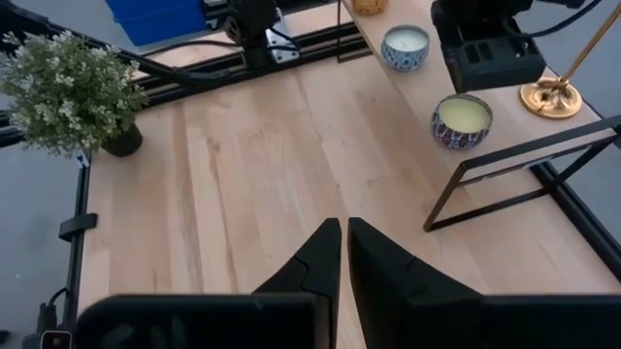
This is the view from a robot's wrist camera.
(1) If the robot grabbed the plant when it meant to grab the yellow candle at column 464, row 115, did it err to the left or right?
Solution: Left
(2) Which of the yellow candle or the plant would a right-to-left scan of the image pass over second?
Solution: The plant
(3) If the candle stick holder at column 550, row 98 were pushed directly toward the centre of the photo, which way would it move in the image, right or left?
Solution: Left
